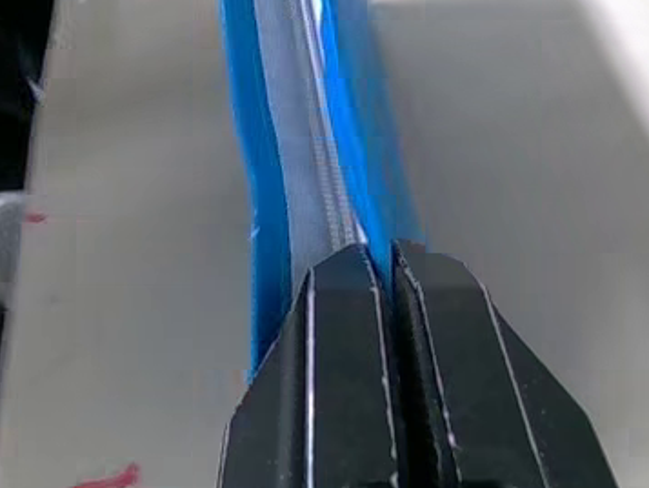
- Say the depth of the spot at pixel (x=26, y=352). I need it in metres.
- Roughly 0.203 metres
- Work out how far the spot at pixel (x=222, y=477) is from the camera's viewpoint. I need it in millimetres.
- Roughly 61 millimetres
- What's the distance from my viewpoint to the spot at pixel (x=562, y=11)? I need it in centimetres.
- Roughly 19.7 centimetres
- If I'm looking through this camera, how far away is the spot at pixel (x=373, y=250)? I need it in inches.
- Roughly 3.8 inches
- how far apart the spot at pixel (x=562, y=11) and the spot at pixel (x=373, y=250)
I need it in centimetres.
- Roughly 13.5 centimetres
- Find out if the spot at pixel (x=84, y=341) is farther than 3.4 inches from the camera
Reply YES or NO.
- YES
